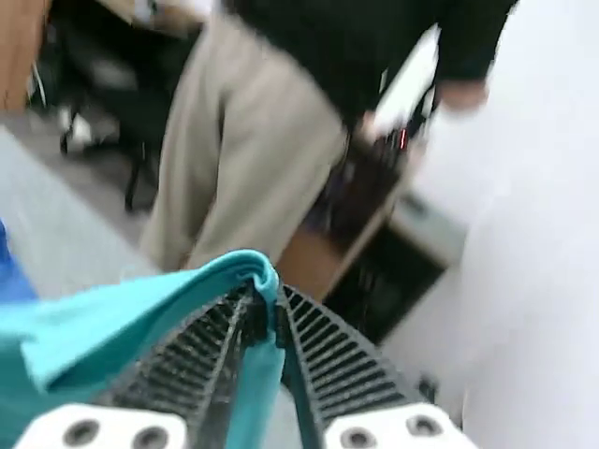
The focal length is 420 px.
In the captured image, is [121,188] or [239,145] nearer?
[239,145]

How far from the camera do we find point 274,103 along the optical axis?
72.8cm

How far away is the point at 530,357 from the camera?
1.238m

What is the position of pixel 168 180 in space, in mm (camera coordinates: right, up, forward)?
(-258, 83, 876)

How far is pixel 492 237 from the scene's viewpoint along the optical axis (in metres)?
1.507

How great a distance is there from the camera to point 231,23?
74.0 cm

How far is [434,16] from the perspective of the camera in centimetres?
69.8

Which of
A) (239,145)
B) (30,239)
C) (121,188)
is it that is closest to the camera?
(30,239)

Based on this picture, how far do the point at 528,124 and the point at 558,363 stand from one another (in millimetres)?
775

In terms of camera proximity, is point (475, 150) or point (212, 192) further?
point (475, 150)

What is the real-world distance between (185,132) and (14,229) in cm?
33.2

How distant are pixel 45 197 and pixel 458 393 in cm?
147.7

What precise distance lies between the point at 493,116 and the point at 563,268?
562 millimetres

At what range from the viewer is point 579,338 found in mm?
1093

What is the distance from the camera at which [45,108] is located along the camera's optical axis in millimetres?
2042

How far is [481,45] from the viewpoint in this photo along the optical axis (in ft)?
2.306

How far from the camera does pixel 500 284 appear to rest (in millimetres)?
1469

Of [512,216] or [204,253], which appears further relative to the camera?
[512,216]

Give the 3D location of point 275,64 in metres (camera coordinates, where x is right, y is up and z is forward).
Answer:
(-0.031, 0.263, 0.716)

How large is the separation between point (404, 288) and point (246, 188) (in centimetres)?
84.4

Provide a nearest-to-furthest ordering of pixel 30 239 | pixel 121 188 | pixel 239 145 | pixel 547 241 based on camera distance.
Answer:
pixel 30 239
pixel 239 145
pixel 547 241
pixel 121 188

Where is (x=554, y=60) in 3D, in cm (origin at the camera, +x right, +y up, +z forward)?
(84.7, 52.1, 138.7)

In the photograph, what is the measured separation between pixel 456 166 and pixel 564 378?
797 mm
